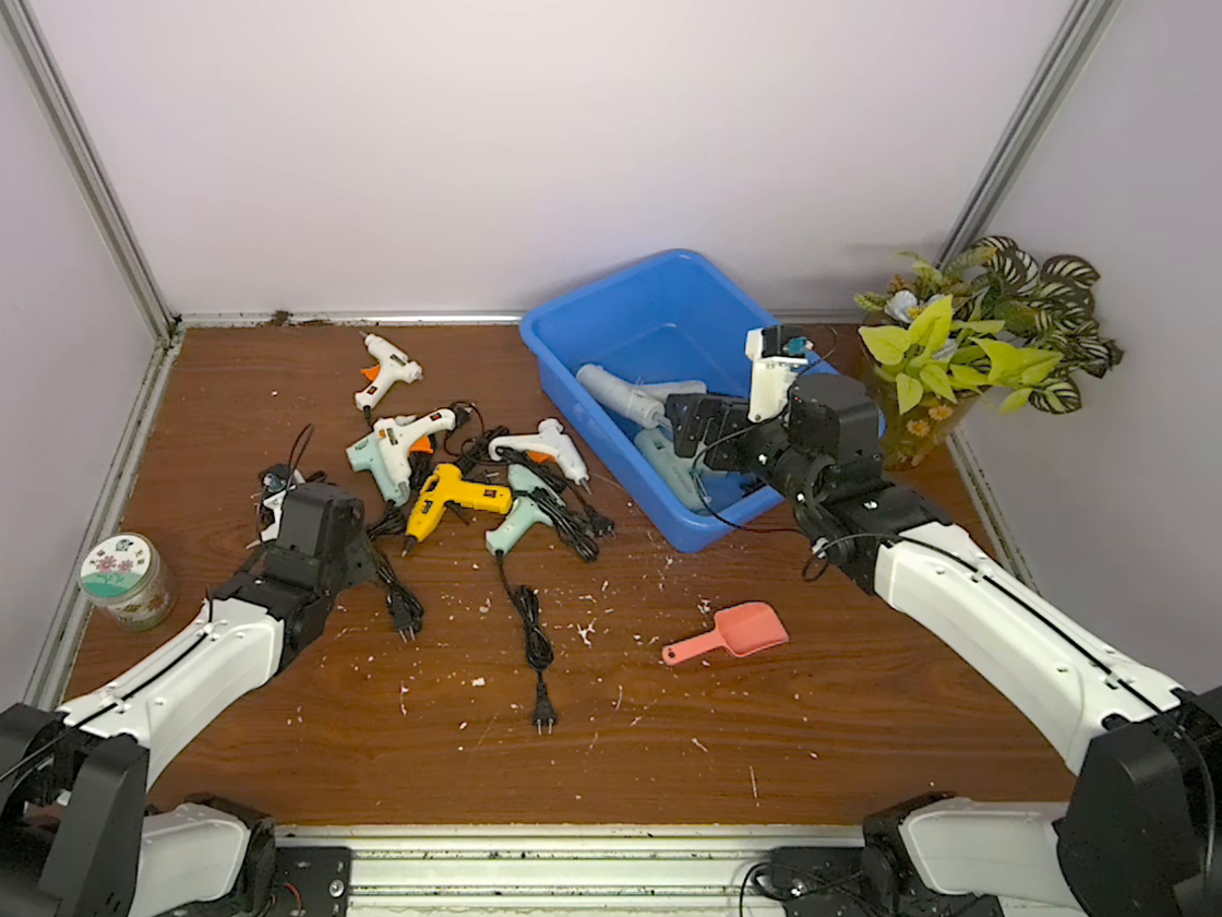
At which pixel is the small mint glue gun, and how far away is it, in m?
(527, 511), 0.993 m
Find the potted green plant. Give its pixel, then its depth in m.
(931, 336), 0.872 m
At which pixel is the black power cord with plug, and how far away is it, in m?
(540, 650), 0.897 m
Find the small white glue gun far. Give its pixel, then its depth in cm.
(393, 365), 117.4 cm
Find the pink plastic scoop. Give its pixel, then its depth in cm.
(754, 626), 91.2 cm
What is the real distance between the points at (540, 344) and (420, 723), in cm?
48.3
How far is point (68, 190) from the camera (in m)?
1.04
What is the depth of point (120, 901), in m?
0.45
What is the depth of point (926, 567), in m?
0.55
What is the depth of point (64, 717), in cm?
46.4
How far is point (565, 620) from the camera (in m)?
0.93
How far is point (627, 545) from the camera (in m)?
1.00
